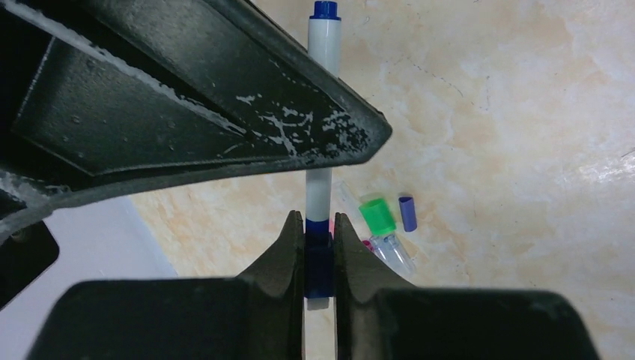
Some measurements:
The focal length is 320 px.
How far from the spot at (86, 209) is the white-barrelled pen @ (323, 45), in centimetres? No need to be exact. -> 61 centimetres
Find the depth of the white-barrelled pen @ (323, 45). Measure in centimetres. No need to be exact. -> 9 centimetres
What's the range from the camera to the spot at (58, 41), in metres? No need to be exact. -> 0.07 metres
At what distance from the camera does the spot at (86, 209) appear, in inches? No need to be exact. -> 21 inches
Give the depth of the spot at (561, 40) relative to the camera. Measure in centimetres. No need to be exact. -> 19 centimetres
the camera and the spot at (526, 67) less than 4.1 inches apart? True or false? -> False
